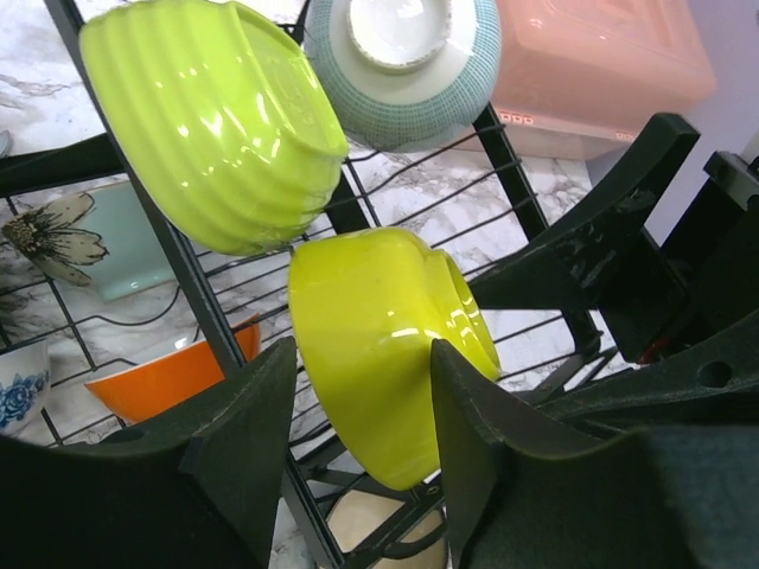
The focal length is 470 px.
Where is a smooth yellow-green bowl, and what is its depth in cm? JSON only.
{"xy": [375, 295], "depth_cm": 15.9}
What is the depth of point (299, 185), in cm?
16.8
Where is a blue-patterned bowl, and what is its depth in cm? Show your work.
Location: (25, 366)
Edges: (24, 345), (24, 426)
Apparent size = 426 - 345 = 81 px
True size ~ 4.2 cm
Distance = focal length * true size / apparent size = 470 * 4.2 / 81 = 24.4 cm
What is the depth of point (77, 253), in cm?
27.0
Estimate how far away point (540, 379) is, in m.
0.602
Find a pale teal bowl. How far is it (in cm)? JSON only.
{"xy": [90, 237], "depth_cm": 26.7}
